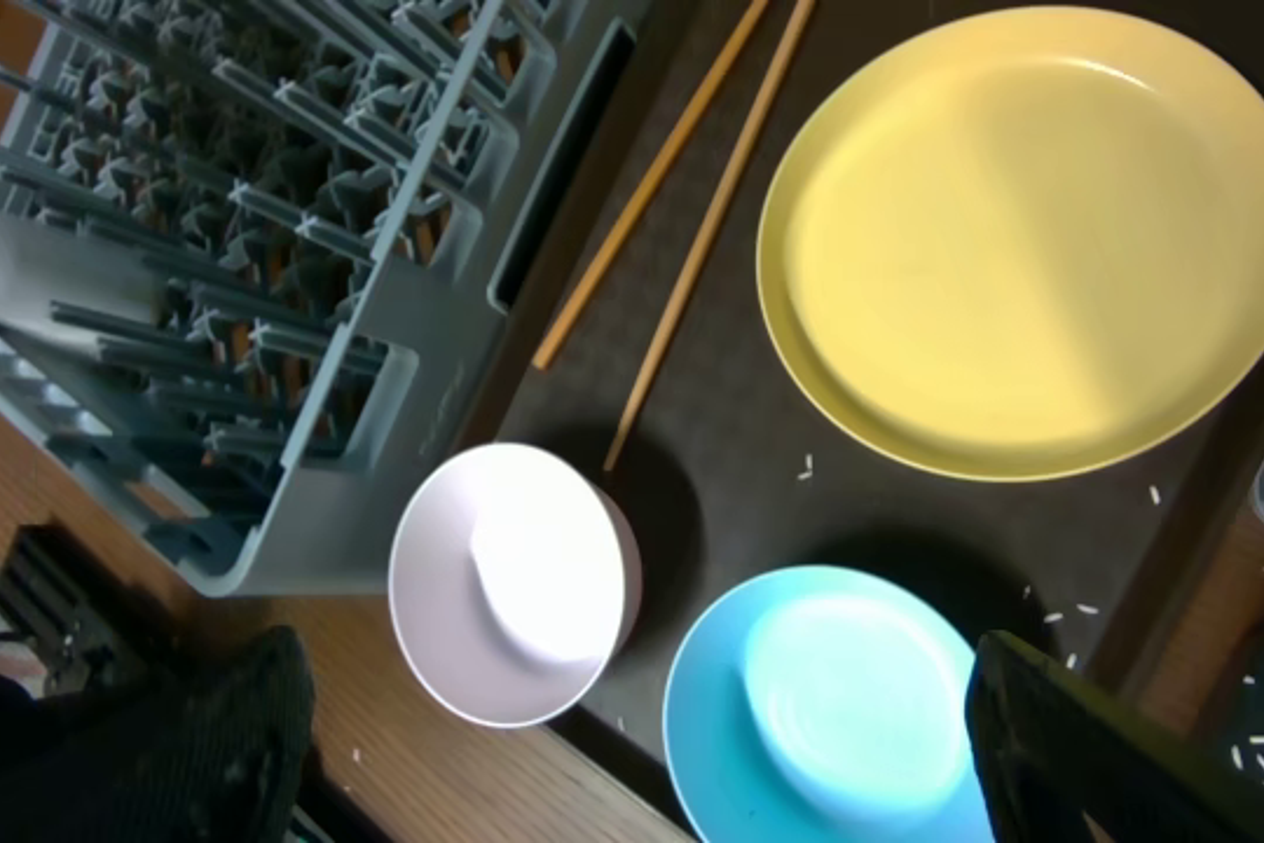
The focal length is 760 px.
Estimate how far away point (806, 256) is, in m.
0.33
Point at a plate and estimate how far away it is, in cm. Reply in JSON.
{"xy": [1035, 235], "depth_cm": 29.8}
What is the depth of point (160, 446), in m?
0.43
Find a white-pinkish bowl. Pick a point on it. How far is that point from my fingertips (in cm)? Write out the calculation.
Where the fingertips would meet: at (628, 696), depth ≈ 9.5 cm
White-pinkish bowl: at (513, 574), depth ≈ 37.0 cm
Forward = object depth − fingertip depth = 37.0 − 9.5 = 27.5 cm
Right of the fingertips ≈ -5.6 cm
Down from the fingertips ≈ 4.2 cm
Distance = √(forward² + right² + down²) = √(27.5² + (-5.6)² + 4.2²) = 28.4 cm
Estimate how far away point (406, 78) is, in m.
0.44
